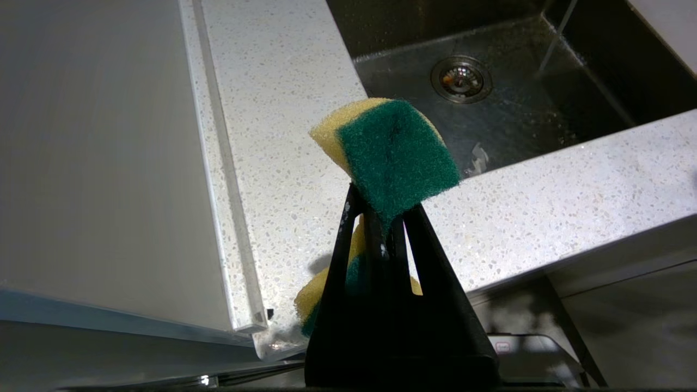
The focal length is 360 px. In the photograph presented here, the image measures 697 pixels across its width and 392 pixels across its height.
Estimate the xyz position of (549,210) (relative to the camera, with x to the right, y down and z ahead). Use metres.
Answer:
(0.153, 0.007, 0.271)

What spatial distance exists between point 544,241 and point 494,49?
1.557 ft

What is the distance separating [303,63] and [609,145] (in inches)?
10.90

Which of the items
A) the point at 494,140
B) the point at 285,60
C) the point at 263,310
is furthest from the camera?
the point at 494,140

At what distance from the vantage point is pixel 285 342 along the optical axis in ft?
0.731

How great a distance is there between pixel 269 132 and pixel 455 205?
6.26 inches

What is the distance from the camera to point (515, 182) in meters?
0.280

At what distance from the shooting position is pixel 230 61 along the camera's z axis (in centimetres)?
32.9

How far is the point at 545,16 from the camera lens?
25.18 inches

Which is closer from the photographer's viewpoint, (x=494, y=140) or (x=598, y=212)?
(x=598, y=212)

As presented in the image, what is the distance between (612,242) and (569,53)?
19.20 inches

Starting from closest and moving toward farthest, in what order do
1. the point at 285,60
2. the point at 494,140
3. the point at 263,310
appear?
the point at 263,310 → the point at 285,60 → the point at 494,140

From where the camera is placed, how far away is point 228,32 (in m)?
0.344

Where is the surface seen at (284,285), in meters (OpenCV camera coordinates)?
(-0.043, 0.056, 0.238)

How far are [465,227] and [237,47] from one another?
10.35 inches

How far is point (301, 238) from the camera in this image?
25.3cm

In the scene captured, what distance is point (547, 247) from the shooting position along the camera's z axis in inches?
10.11

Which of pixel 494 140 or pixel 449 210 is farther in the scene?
pixel 494 140

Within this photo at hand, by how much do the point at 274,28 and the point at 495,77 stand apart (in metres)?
0.398

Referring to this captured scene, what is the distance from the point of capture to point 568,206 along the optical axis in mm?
274

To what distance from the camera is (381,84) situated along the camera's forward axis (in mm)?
576

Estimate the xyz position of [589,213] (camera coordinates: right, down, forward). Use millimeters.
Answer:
(185, 9, 273)
